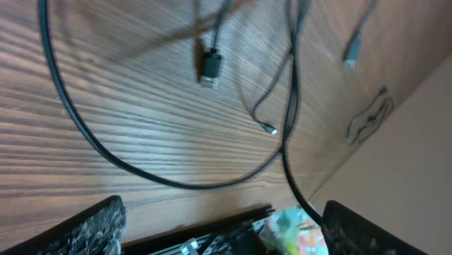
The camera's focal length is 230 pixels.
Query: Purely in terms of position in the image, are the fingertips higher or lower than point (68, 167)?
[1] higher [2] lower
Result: [2] lower
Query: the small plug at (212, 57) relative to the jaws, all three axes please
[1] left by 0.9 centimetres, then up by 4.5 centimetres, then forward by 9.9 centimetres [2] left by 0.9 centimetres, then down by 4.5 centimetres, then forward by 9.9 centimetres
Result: [1] left by 0.9 centimetres, then up by 4.5 centimetres, then forward by 9.9 centimetres
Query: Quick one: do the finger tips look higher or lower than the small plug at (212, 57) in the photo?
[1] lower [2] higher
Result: [1] lower
